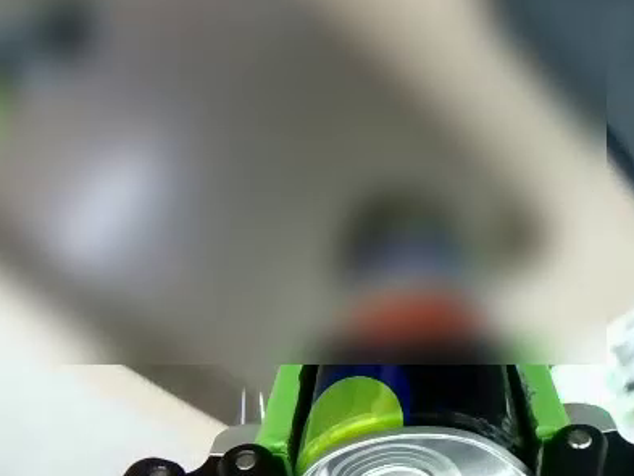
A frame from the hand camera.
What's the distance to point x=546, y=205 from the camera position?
12.8 in

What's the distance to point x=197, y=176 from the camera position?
13.1 in

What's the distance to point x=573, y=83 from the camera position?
11.0 in

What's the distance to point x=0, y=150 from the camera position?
13.2 in

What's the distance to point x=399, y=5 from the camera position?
10.5 in

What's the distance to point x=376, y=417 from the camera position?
4.1 in

